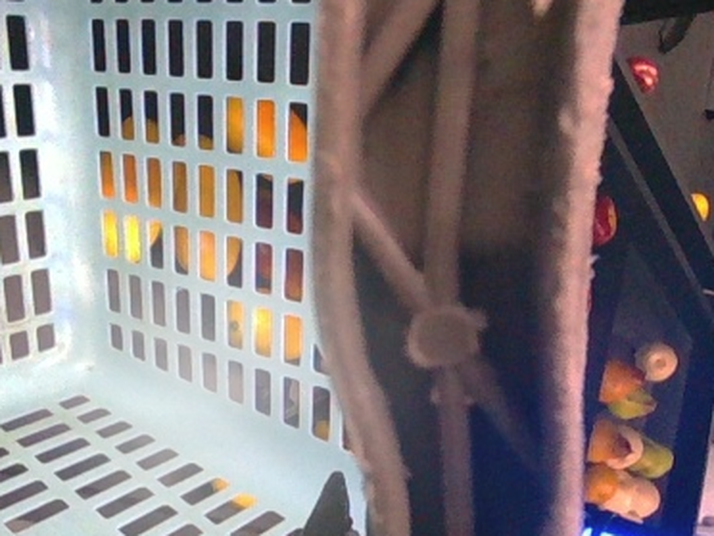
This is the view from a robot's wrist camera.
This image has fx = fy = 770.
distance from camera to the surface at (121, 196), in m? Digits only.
0.334
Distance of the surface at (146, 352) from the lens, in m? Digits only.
0.362
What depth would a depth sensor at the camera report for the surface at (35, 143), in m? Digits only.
0.327
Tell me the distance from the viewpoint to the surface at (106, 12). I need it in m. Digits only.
0.310
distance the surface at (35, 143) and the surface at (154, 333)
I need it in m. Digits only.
0.098
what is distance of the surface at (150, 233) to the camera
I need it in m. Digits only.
0.335
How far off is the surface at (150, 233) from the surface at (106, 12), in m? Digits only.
0.090
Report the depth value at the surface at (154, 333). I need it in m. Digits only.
0.356
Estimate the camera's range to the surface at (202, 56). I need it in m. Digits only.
0.295
